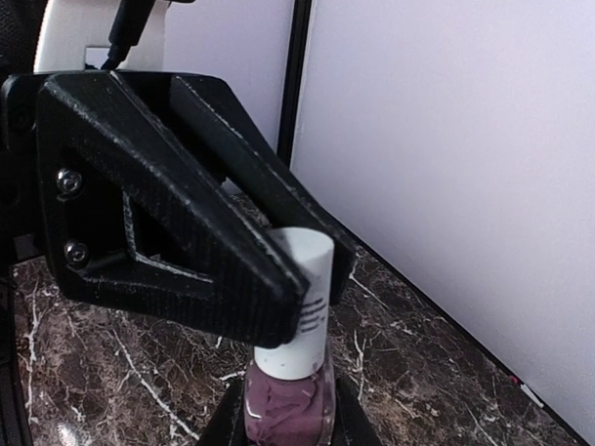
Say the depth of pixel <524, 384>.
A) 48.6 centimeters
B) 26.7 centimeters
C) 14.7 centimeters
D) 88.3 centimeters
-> A)
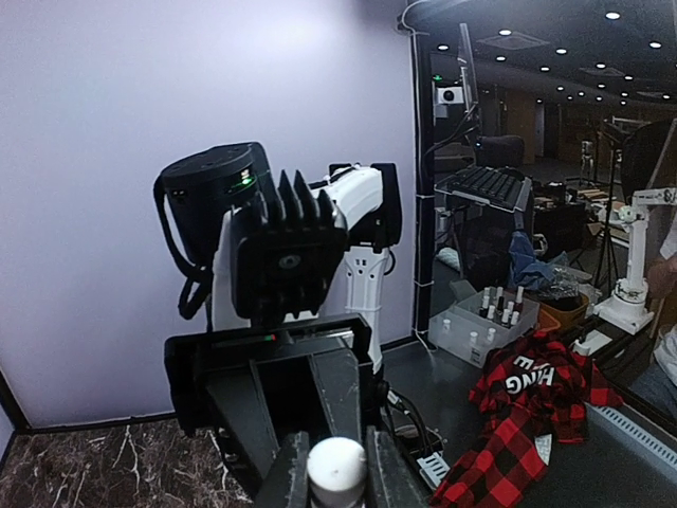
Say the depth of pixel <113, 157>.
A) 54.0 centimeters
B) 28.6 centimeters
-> A)
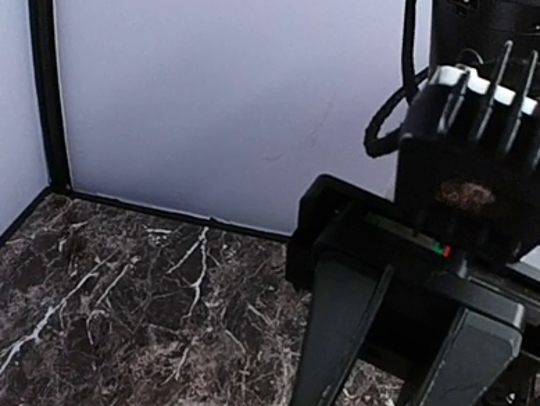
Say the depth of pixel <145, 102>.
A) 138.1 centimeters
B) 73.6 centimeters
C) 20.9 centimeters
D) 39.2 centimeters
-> B)
